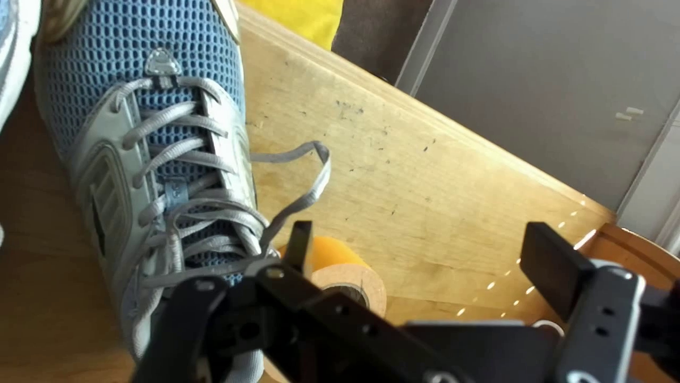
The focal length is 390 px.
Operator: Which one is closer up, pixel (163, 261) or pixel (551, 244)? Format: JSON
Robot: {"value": "pixel (551, 244)"}
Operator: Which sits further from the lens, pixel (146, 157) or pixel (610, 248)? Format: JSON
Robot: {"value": "pixel (610, 248)"}
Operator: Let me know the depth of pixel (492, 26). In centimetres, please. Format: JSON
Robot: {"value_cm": 101.0}
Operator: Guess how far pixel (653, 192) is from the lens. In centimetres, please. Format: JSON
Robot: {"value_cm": 67.1}
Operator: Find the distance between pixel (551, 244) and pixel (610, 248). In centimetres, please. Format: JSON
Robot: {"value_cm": 58.8}
